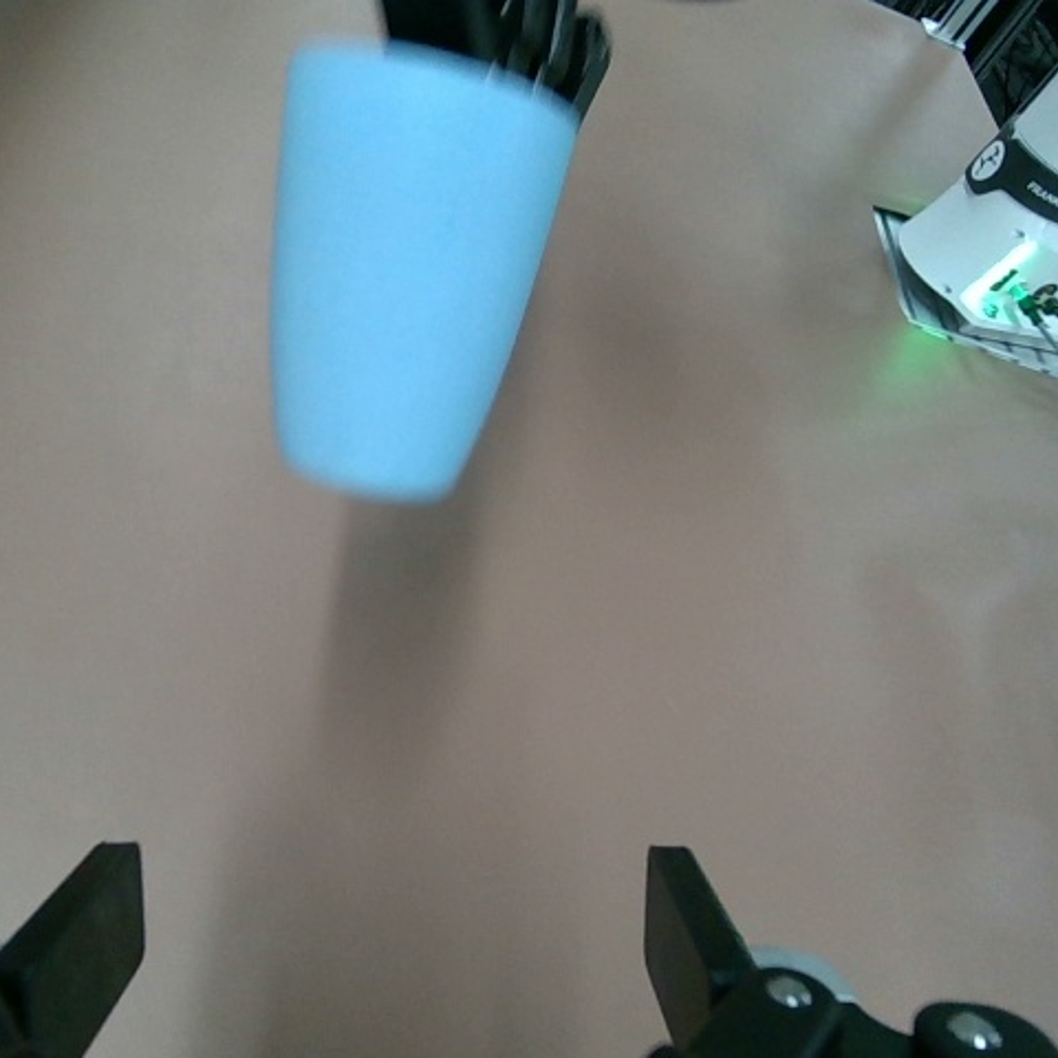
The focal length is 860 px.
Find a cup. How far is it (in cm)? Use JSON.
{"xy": [424, 166], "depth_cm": 19.9}
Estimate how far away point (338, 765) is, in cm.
44.1
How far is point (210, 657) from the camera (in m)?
0.454
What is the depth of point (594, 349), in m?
0.675
